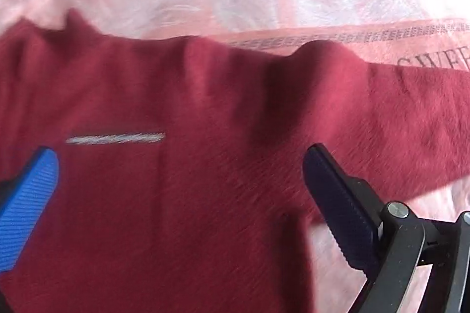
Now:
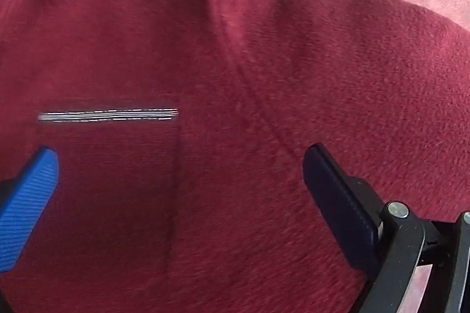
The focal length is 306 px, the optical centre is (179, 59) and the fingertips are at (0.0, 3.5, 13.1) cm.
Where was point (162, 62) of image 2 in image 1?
[152, 104]
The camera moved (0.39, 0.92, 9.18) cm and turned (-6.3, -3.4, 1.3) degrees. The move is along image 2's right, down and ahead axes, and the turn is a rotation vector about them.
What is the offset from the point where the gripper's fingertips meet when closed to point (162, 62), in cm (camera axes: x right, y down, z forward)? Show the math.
In image 1: (152, 104)
Lens distortion: small
With the camera's turn undone = (152, 104) rotated by (6.3, 3.4, -1.3) degrees = (171, 70)
Shift in x = 171 - 162 = 9 px, too small to triangulate
Depth by eye ≈ 18.0 cm
Right of the camera = (x - centre x) × depth / focal length = (162 - 179) × 18.0 / 306 = -1.0 cm
Down from the camera = (y - centre y) × depth / focal length = (62 - 59) × 18.0 / 306 = 0.2 cm
From the fingertips = (right, down, depth) - fingertips = (-1.0, 0.2, 18.0) - (0.0, 3.5, 13.1) = (-1.0, -3.3, 4.9) cm
Between the fingers? no
